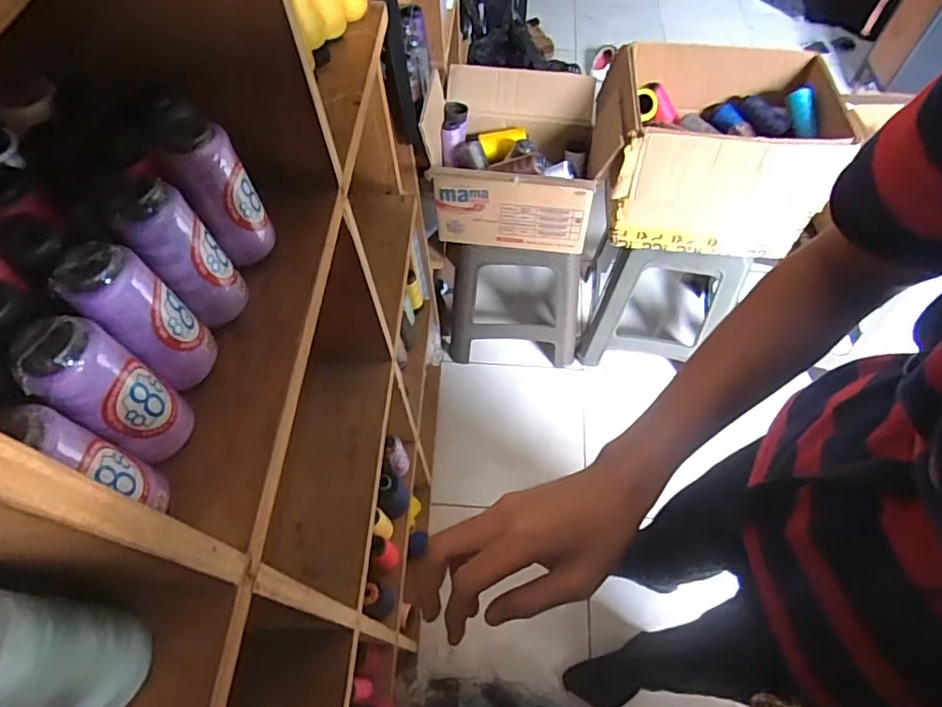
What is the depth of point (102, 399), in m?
0.29
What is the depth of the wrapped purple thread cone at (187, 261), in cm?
37.7
